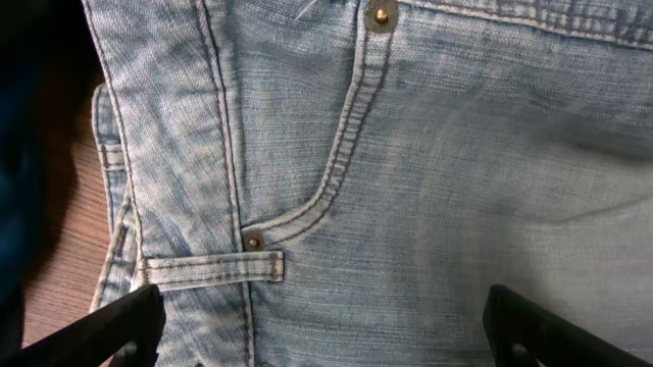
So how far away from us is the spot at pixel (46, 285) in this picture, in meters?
0.167 meters
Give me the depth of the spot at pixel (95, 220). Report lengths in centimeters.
17.0 centimeters
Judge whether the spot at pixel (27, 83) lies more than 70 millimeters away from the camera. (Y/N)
Y
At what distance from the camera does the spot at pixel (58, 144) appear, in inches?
6.6 inches
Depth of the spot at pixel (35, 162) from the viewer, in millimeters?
152 millimeters
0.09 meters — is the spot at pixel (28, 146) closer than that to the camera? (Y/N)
N
